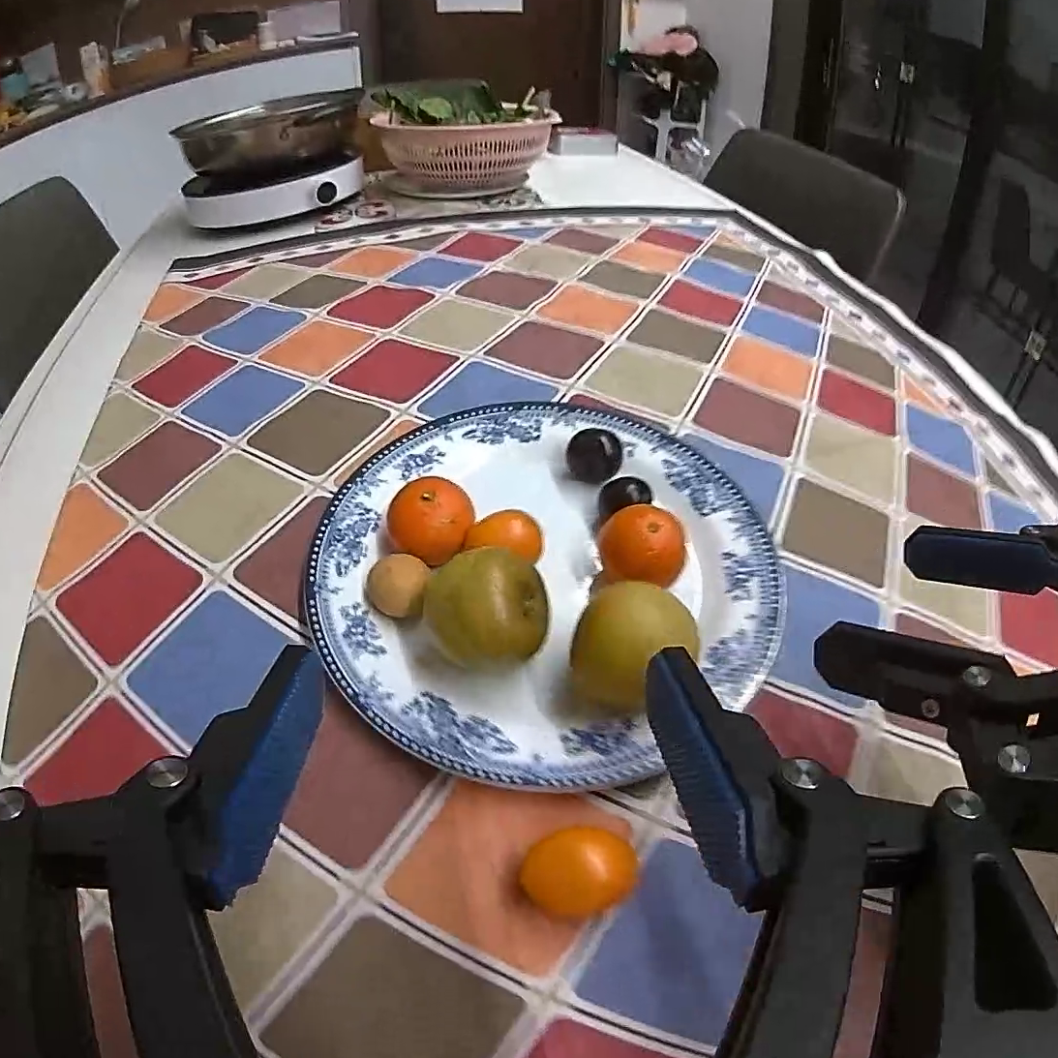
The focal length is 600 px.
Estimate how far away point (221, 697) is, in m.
0.229
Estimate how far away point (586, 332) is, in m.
0.435
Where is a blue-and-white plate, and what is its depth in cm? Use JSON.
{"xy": [741, 599], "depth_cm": 24.8}
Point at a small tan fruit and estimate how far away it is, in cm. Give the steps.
Pixel: (399, 584)
Endpoints: (388, 617), (404, 554)
Apparent span = √((404 − 388)² + (617 − 554)²) = 65 px
Actual span ≈ 2.7 cm
Depth = focal length × actual span ÷ apparent span = 600 × 2.7 ÷ 65 = 24.9 cm
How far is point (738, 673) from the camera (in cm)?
22.0
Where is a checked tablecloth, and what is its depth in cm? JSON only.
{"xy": [395, 348], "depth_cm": 42.2}
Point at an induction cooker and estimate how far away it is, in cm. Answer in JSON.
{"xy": [273, 188], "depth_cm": 59.8}
